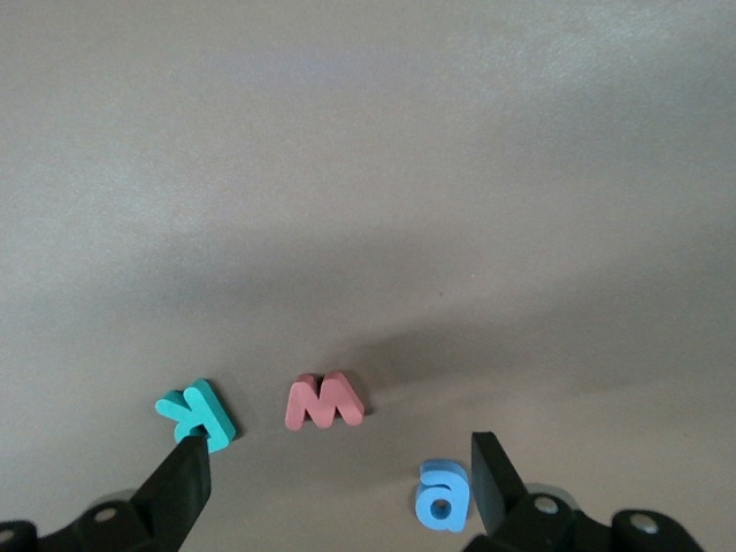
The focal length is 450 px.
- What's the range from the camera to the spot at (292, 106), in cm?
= 17.5
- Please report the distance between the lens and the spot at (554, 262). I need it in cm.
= 18.0
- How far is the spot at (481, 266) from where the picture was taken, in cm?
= 18.3
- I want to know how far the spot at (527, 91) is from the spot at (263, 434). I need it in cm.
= 18.8
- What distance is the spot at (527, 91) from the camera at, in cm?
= 16.6
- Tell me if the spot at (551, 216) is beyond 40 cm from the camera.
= No
